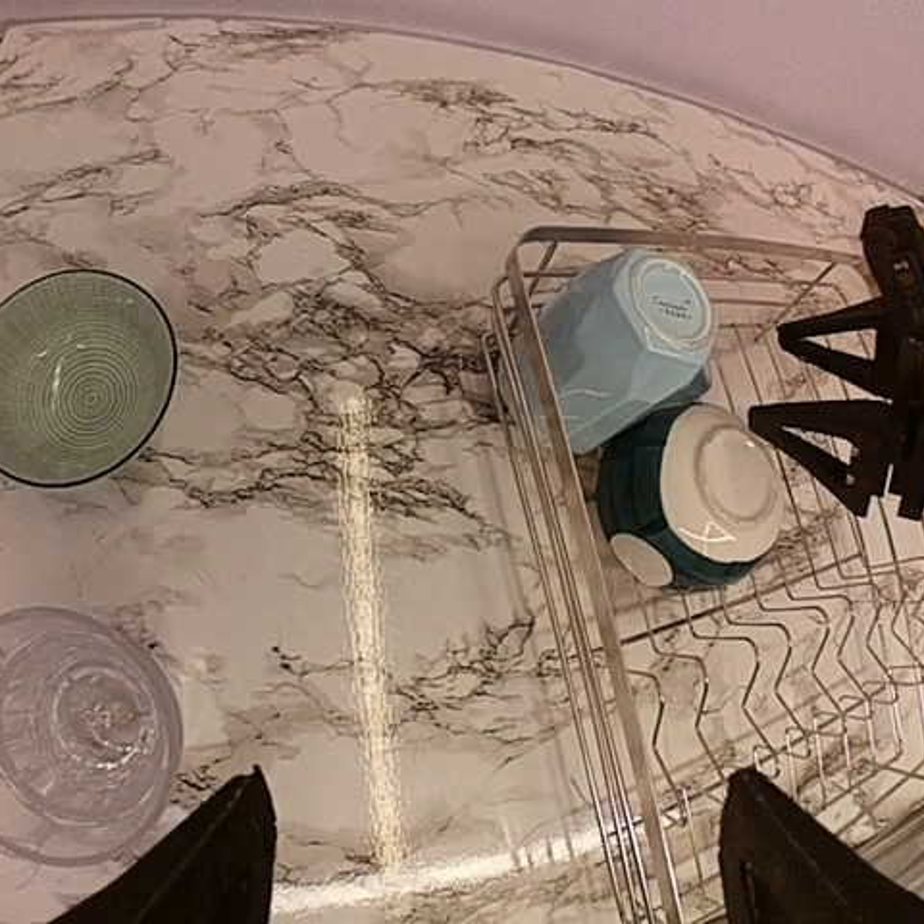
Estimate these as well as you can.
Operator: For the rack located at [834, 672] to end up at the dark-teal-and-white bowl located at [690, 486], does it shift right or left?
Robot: left
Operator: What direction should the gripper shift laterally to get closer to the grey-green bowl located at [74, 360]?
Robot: left
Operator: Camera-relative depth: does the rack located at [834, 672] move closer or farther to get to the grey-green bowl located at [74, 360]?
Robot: closer
